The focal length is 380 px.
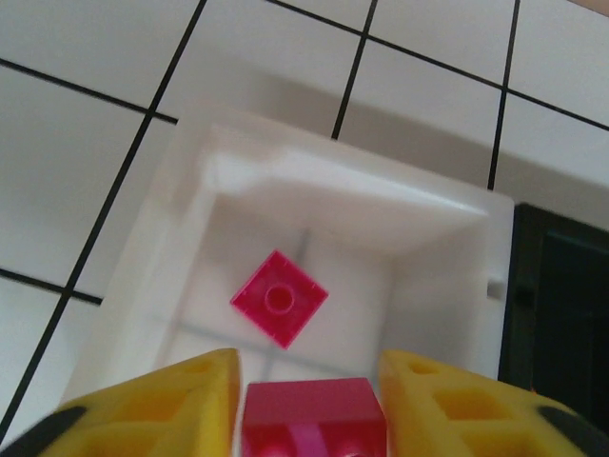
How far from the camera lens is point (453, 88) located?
24.1 cm

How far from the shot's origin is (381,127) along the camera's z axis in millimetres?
224

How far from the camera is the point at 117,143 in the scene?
0.195 meters

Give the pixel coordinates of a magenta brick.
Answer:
[309,414]

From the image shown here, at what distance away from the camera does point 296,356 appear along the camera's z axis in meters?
0.182

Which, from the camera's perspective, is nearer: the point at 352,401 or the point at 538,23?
the point at 352,401

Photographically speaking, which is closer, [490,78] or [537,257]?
[537,257]

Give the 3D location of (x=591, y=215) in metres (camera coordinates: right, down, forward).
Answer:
(0.182, -0.009, 0.235)

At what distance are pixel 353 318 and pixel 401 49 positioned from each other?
175mm

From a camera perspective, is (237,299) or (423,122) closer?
(237,299)

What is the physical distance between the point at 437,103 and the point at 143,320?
210mm

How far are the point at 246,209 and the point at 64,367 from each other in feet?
0.356

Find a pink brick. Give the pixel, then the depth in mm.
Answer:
[279,297], 166 mm

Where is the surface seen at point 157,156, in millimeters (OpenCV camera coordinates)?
(-76, -39, 197)

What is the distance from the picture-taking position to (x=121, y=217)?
0.186 metres

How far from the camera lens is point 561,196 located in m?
0.234

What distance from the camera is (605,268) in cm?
14.6

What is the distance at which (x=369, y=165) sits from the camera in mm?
130

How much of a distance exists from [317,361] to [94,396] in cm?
12.8
